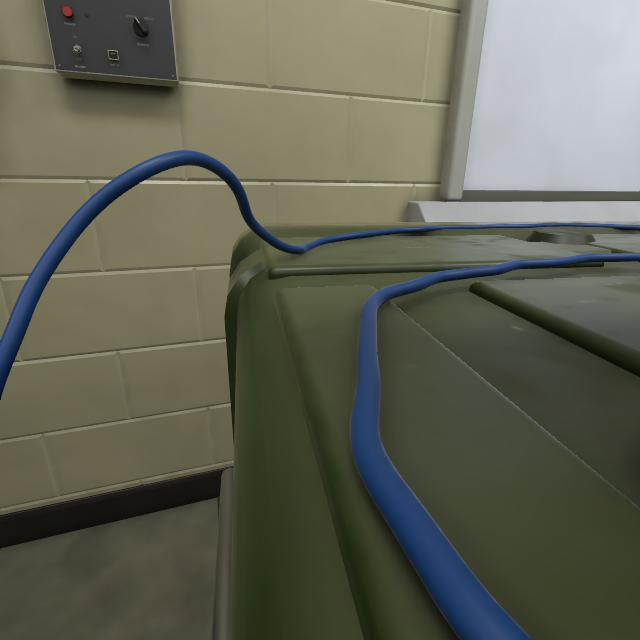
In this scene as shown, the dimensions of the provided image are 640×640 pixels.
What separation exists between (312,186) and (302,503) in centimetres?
99.8

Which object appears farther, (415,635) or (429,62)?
(429,62)

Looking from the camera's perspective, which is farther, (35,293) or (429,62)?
(429,62)

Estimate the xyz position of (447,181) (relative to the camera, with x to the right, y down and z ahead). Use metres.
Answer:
(0.354, -0.385, 1.076)

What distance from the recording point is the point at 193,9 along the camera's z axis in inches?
31.46

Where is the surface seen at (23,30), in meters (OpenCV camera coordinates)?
(-0.555, -0.542, 0.726)

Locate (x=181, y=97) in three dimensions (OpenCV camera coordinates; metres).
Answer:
(-0.301, -0.483, 0.842)

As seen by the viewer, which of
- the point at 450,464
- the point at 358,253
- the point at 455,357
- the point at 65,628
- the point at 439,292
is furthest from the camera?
the point at 65,628

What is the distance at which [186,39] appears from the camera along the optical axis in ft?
2.663

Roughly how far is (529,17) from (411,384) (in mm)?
1305

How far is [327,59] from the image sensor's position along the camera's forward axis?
35.90 inches

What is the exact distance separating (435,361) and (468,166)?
1132 mm

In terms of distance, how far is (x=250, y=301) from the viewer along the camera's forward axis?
21.2 centimetres

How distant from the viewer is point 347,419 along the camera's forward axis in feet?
0.271

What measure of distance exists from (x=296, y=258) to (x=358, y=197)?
862mm

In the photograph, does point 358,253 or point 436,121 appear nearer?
point 358,253

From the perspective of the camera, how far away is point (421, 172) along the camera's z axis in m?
1.084

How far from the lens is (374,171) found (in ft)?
3.408

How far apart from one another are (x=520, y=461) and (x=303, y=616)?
0.149 feet

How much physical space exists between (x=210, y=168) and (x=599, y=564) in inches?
6.66

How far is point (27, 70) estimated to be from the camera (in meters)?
0.747

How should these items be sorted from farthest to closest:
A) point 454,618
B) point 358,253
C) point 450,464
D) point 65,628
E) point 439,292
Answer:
1. point 65,628
2. point 358,253
3. point 439,292
4. point 450,464
5. point 454,618

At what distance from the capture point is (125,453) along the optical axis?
3.521 feet
